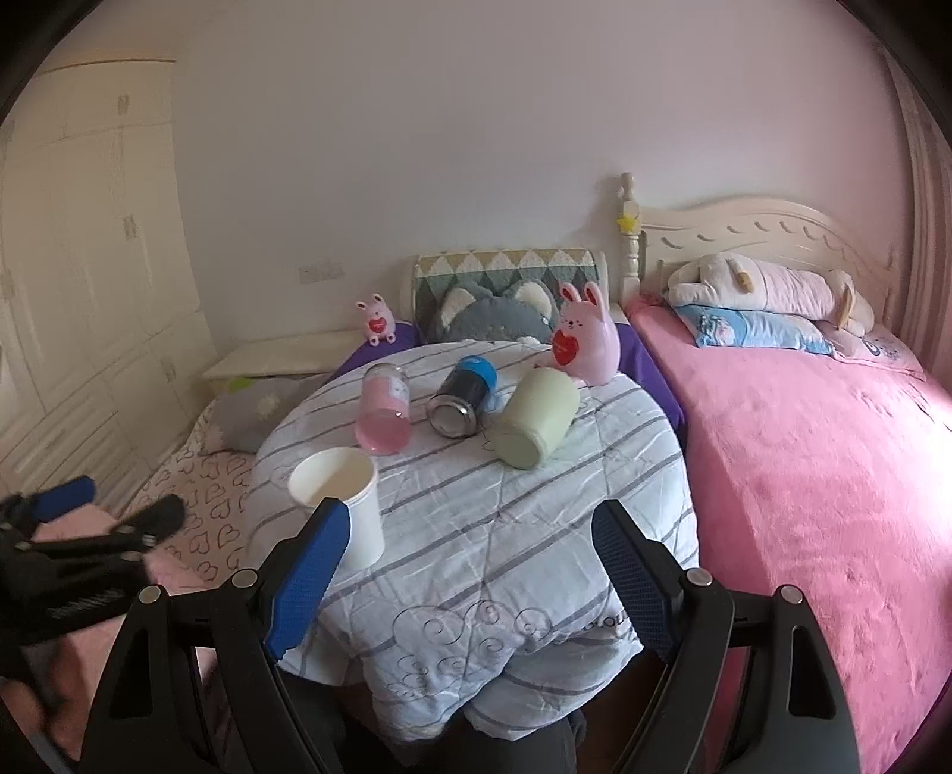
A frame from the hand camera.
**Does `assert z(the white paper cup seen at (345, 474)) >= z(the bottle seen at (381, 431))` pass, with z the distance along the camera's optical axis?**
No

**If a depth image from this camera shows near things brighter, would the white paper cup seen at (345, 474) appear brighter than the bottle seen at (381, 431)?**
Yes

